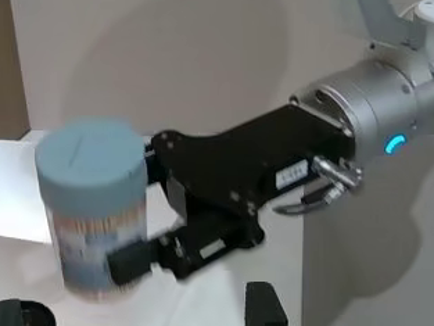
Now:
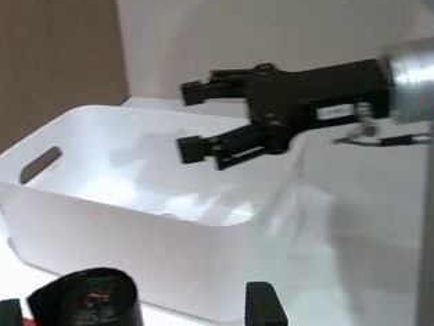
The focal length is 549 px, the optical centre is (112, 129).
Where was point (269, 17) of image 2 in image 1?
[163, 53]
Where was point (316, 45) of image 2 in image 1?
[206, 79]
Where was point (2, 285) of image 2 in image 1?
out of view
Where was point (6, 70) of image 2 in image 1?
out of view
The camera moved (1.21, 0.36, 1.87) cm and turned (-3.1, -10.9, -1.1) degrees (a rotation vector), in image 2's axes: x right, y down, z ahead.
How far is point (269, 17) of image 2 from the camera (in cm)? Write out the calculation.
Match in image 1: (163, 53)
Lens distortion: small
With the camera's turn undone = (163, 53) rotated by (3.1, 10.9, 1.1) degrees = (274, 21)
Parallax in x = 274 − 269 = 5 px, too small to triangulate
Estimated depth ≈ 83.5 cm
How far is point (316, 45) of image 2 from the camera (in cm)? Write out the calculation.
Match in image 1: (206, 79)
Lens distortion: small
With the camera's turn undone = (206, 79) rotated by (3.1, 10.9, 1.1) degrees = (321, 48)
Parallax in x = 321 − 316 = 5 px, too small to triangulate
Estimated depth ≈ 82.0 cm
